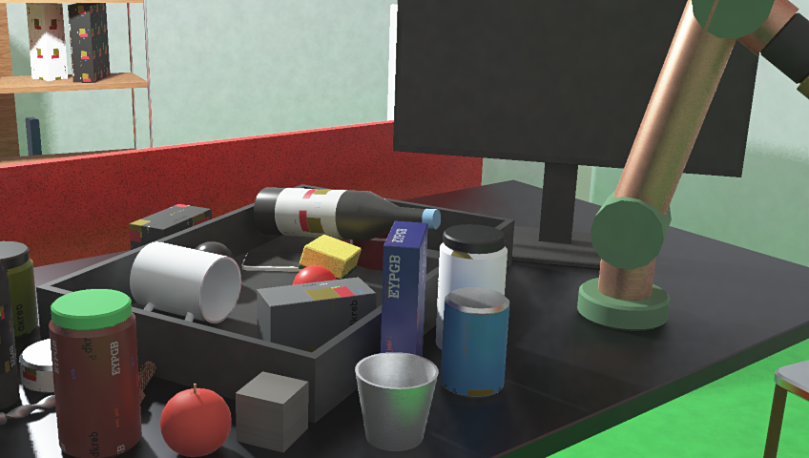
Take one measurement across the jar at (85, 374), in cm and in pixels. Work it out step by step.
Real span ≈ 7.7 cm
Edge pixels: (53, 376), (137, 371)
Apparent span = √((137 - 53)² + (376 - 371)²) = 84 px
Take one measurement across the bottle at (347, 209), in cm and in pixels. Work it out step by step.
Real span ≈ 7.4 cm
Edge pixels: (346, 238), (348, 189)
Apparent span = √((348 - 346)² + (238 - 189)²) = 49 px
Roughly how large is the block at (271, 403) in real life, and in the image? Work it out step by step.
Real span ≈ 7.8 cm
Edge pixels: (271, 373), (271, 448)
Apparent span = 448 - 373 = 75 px
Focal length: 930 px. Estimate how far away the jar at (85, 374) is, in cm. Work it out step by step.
Distance from the camera = focal length · real span / apparent span = 930 · 7.7 / 84 = 85.2 cm
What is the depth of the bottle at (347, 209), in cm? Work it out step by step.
Distance from the camera = focal length · real span / apparent span = 930 · 7.4 / 49 = 140.4 cm
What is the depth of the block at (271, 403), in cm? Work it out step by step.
Distance from the camera = focal length · real span / apparent span = 930 · 7.8 / 75 = 96.7 cm
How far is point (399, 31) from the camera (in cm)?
153.3
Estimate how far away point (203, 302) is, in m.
1.257
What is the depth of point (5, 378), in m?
0.995
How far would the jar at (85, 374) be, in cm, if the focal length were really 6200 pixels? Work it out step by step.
Distance from the camera = focal length · real span / apparent span = 6200 · 7.7 / 84 = 568.3 cm
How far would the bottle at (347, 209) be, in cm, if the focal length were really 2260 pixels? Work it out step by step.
Distance from the camera = focal length · real span / apparent span = 2260 · 7.4 / 49 = 341.3 cm
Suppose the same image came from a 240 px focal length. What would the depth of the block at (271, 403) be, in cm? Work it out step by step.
Distance from the camera = focal length · real span / apparent span = 240 · 7.8 / 75 = 25.0 cm
